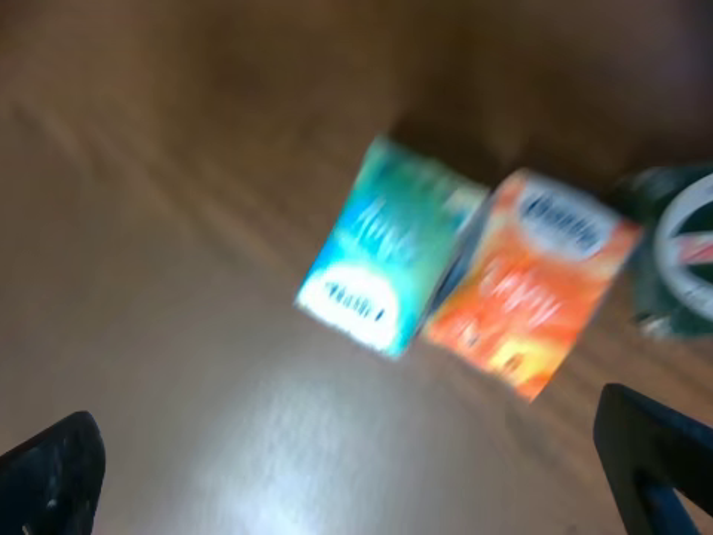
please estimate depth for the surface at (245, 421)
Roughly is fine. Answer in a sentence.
The photo places the surface at (245, 421) at a depth of 24 centimeters.
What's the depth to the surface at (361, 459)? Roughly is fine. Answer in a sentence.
From where the picture was taken, the surface at (361, 459) is about 23 centimeters away.
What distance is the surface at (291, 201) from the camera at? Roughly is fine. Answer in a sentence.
The surface at (291, 201) has a depth from the camera of 23 centimeters.
